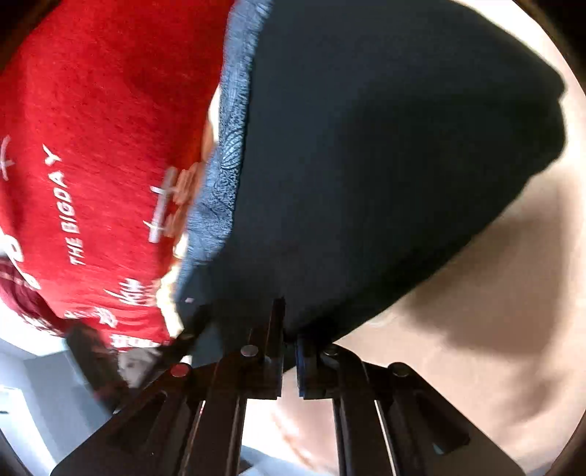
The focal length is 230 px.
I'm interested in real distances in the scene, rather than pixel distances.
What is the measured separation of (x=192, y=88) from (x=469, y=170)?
221 mm

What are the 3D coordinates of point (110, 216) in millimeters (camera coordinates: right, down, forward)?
(-256, -47, 247)

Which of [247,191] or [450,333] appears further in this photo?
[247,191]

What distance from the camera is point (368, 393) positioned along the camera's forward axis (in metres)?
0.06

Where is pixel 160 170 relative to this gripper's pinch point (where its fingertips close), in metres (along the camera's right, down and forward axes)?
(-0.146, -0.127, 0.086)

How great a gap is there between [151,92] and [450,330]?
11.25 inches

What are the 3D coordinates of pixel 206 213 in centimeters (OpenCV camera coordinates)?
(-8.1, -3.6, 20.9)

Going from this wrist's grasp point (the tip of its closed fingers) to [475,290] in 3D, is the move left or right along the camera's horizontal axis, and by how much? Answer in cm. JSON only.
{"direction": "right", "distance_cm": 8.9}

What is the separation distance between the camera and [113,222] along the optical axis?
25.7cm

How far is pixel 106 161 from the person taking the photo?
177mm

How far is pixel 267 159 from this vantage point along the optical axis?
135mm

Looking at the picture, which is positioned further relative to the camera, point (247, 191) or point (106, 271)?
point (106, 271)

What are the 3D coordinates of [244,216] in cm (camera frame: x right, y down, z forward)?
(-3.3, -2.5, 16.8)

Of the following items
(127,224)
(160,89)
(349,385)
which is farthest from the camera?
(127,224)

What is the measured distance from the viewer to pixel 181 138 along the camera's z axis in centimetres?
19.9

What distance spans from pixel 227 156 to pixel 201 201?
6.5cm

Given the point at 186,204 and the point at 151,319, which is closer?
the point at 186,204

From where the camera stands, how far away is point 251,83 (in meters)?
0.12

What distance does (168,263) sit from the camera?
395 mm

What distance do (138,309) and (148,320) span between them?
12.6 centimetres

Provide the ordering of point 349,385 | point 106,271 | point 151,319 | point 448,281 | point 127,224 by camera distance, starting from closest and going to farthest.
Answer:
point 349,385 < point 448,281 < point 127,224 < point 106,271 < point 151,319

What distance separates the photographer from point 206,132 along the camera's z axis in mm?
211

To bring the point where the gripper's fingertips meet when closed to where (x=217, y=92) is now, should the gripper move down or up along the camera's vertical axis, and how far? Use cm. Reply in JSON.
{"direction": "up", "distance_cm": 18.8}

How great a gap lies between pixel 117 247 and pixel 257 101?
0.34m

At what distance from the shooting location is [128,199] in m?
0.23

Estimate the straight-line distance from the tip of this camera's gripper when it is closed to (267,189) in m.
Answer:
0.08

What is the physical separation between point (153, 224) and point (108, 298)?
384 mm
